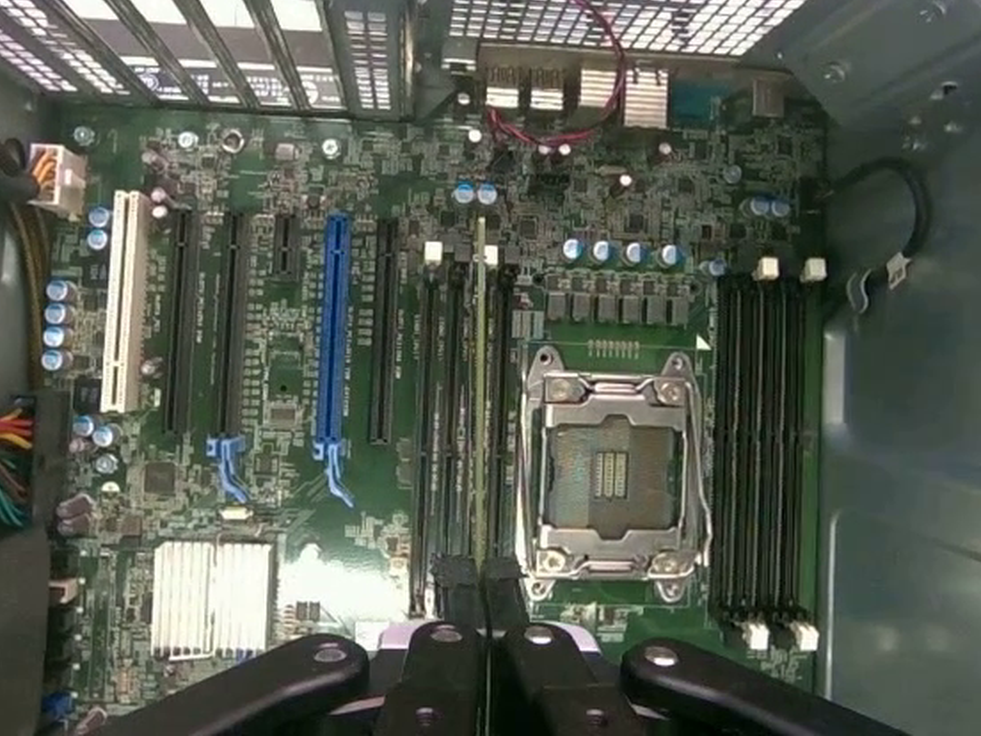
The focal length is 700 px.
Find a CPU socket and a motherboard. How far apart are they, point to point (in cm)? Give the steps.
CPU socket: pixel (612, 505), depth ~ 28.5 cm
Motherboard: pixel (359, 352), depth ~ 28.4 cm
Difference in the image plane ~ 12.0 cm
Depth difference = 28.5 - 28.4 = 0.1 cm
Distance = sqrt(difference in the image plane**2 + depth difference**2) = sqrt(12.0**2 + 0.1**2) = 12.0 cm
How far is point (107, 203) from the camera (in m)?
0.281
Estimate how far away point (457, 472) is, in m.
0.283
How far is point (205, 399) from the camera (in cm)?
28.0
